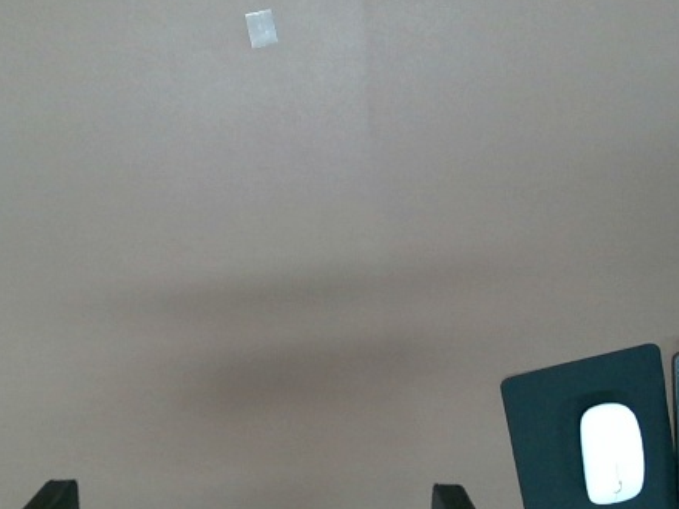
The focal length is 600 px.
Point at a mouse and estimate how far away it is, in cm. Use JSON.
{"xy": [610, 426], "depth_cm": 59.7}
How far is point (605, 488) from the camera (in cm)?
61.1
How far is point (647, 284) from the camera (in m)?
0.579
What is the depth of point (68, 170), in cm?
56.7
